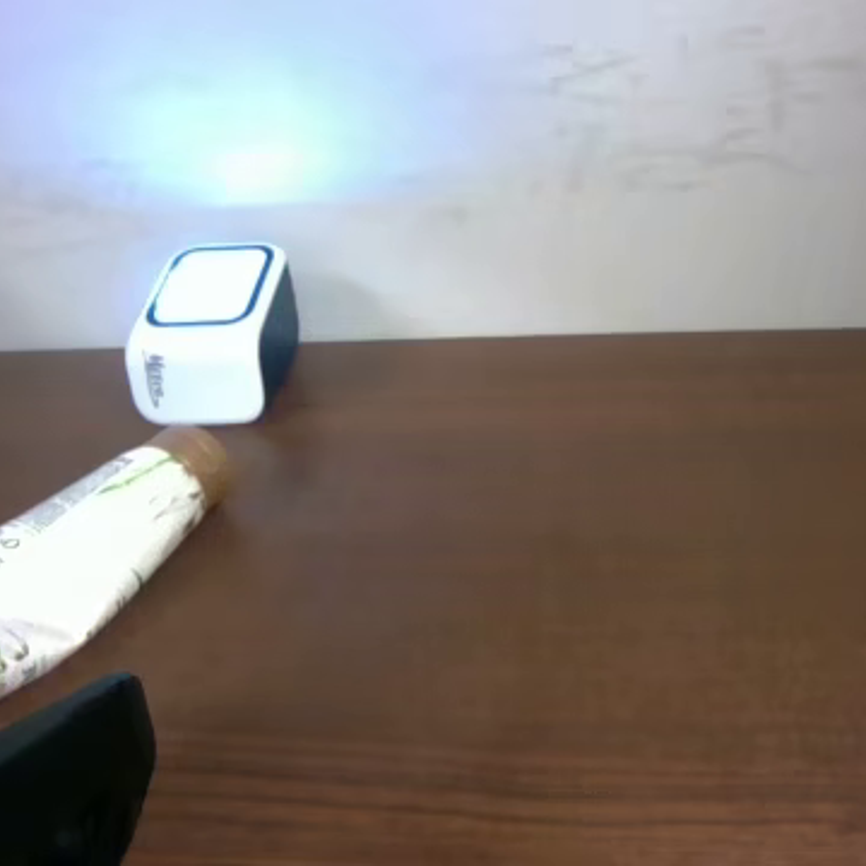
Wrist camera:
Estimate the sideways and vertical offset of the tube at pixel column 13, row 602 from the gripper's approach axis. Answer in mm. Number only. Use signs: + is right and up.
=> -217, -129
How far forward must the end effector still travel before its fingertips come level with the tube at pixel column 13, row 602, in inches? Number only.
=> 7.5
